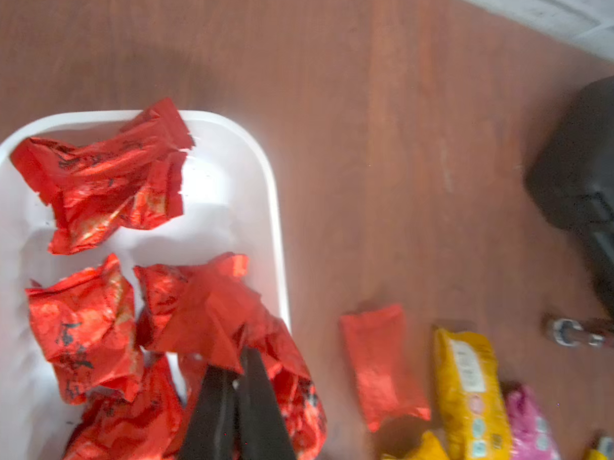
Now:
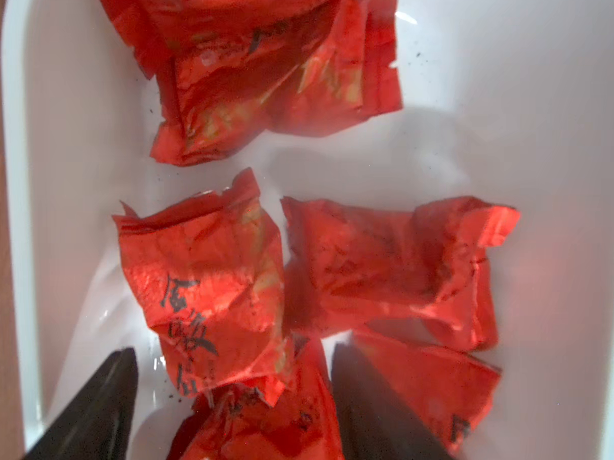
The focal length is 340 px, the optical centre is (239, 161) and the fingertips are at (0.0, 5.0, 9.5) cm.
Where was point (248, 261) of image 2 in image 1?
[112, 307]
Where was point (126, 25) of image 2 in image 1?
[35, 182]
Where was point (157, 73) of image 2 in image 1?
[51, 202]
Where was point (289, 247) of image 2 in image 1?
[138, 295]
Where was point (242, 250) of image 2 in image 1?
[108, 301]
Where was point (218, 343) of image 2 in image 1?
[94, 361]
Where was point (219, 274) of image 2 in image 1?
[94, 317]
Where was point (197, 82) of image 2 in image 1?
[77, 203]
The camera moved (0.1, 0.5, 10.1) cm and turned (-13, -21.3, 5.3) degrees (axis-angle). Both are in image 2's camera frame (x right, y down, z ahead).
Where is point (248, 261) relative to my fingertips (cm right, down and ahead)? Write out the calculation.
Match in image 1: (112, 307)
Lens distortion: small, but non-square pixels can throw off triangulation
Depth by eye ≈ 11.6 cm
Right of the camera ≈ 0.3 cm
Down from the camera ≈ 3.2 cm
Offset = (right, down, depth) - fingertips = (0.3, 3.2, 11.6) - (0.0, 5.0, 9.5) = (0.3, -1.8, 2.1) cm
If I closed now, would that point be between the fingertips? no
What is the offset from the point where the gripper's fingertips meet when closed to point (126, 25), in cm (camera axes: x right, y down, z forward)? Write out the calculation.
Match in image 1: (35, 182)
Lens distortion: small, but non-square pixels can throw off triangulation
Depth by eye ≈ 11.5 cm
Right of the camera ≈ -3.8 cm
Down from the camera ≈ -4.3 cm
Offset = (right, down, depth) - fingertips = (-3.8, -4.3, 11.5) - (0.0, 5.0, 9.5) = (-3.8, -9.3, 2.0) cm
If I closed now, would that point be between the fingertips? no
